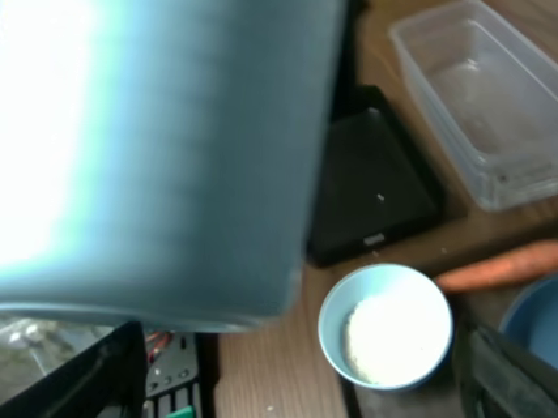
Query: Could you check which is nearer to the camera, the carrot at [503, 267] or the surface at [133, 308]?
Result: surface at [133, 308]
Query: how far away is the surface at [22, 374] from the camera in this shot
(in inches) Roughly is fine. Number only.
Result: 57
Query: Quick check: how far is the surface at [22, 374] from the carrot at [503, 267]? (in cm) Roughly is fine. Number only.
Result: 157
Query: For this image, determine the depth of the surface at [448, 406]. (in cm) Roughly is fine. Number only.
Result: 37
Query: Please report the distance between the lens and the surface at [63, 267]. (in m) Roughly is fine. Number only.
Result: 0.06
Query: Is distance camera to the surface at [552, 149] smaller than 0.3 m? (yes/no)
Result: no
